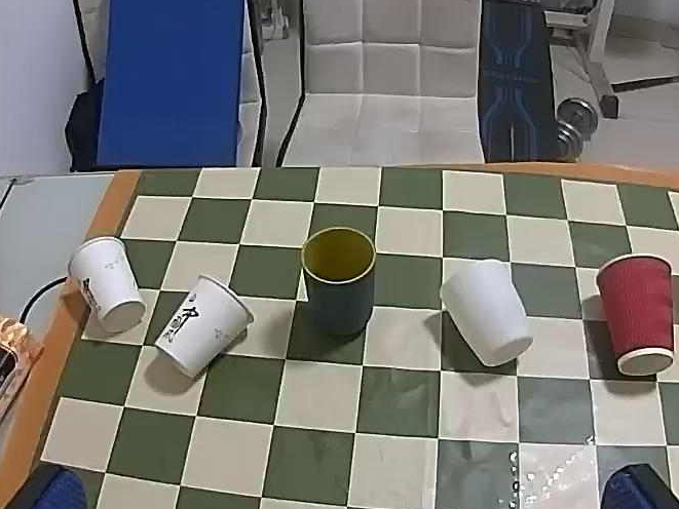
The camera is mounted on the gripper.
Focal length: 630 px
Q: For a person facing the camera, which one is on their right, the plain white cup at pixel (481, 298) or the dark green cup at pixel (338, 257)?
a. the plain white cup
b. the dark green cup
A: b. the dark green cup
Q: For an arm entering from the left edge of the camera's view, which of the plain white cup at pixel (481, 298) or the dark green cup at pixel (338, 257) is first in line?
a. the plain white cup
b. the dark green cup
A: b. the dark green cup
